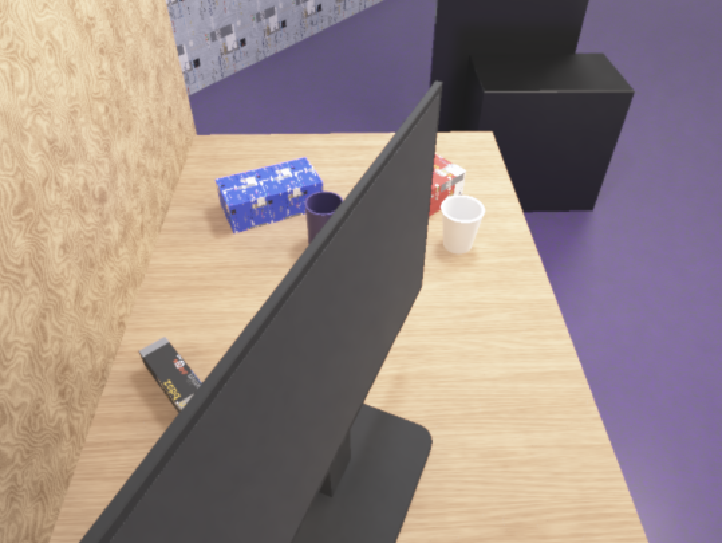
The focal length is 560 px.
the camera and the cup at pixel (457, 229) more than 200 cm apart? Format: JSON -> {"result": false}
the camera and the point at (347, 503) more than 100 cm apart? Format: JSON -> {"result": false}
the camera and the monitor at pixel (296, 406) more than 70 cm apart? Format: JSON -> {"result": false}
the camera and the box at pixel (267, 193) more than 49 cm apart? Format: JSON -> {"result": true}
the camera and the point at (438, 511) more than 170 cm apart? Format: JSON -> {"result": false}
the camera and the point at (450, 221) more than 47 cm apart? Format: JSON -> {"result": true}
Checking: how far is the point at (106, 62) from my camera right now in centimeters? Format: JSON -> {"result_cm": 84.2}
